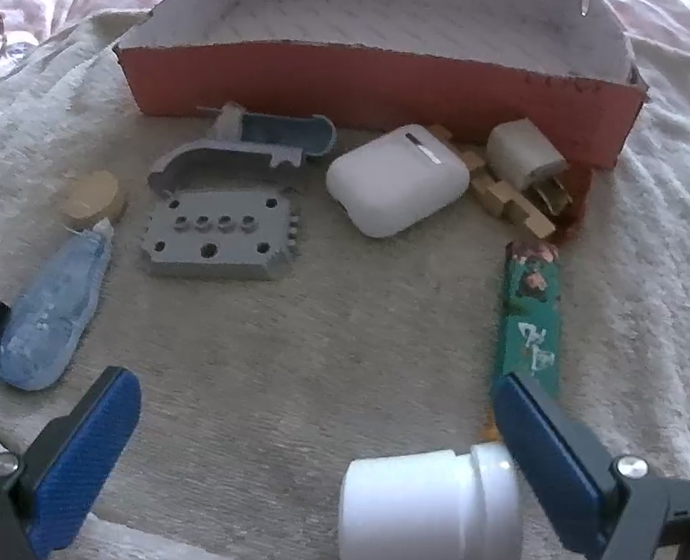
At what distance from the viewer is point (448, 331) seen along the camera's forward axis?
0.154 m

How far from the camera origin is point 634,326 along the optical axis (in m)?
0.149

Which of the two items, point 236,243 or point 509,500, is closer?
point 509,500

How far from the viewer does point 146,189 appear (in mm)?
198

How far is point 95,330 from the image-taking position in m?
0.157

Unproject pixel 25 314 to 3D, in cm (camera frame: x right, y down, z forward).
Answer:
(-13.4, 1.7, 14.9)

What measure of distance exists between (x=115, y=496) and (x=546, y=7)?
39.0 cm

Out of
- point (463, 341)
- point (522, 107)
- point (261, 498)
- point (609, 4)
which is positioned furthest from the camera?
point (609, 4)

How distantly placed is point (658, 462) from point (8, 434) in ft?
0.807

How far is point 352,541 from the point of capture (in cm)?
8.9

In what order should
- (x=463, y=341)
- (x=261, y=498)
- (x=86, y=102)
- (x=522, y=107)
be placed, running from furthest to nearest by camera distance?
(x=86, y=102) > (x=522, y=107) > (x=463, y=341) > (x=261, y=498)

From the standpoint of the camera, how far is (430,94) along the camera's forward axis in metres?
0.182

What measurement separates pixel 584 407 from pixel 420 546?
0.085 metres

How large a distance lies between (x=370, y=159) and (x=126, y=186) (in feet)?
0.410

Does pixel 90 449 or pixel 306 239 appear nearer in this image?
pixel 90 449

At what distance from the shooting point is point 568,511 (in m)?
0.071

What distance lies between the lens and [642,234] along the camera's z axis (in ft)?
0.564

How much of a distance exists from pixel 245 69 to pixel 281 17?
137mm

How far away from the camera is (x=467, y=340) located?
0.500 ft

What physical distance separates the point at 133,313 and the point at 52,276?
0.044 m

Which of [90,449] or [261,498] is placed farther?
[261,498]

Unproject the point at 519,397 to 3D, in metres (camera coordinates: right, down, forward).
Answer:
(0.043, 0.029, 0.098)

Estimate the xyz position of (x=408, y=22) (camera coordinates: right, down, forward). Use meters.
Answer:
(0.049, -0.184, 0.273)
